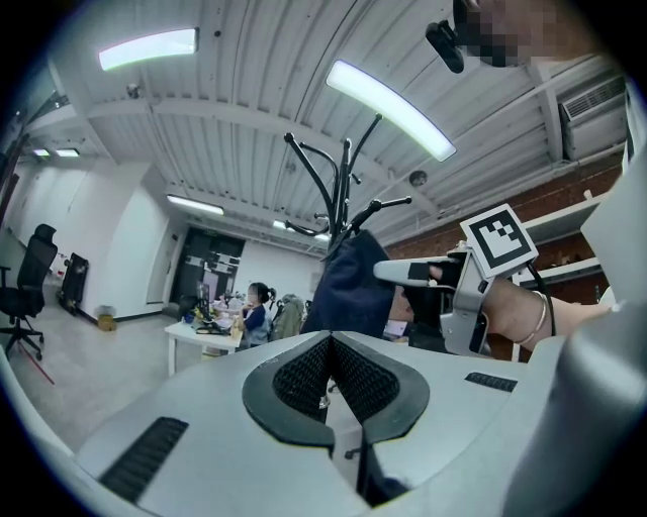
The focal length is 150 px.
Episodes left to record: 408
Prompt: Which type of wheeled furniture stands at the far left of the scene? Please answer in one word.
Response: Chair

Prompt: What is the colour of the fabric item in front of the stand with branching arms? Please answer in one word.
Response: Navy

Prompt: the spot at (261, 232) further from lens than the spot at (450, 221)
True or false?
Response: true

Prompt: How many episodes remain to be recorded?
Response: 408 episodes

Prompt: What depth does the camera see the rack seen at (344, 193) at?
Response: 0.39 metres

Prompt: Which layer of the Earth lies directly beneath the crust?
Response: The mantle

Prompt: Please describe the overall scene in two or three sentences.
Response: The photo shows an indoor workspace with a corrugated ceiling, bright rectangular lights and a white desk covered with assorted items. A stand with branching arms rises near the centre, and a person on the right has a hand in a device bearing a black-and-white square marker. Another person with dark hair is visible near the desk in the background.

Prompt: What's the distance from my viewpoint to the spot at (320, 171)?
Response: 2.02 metres

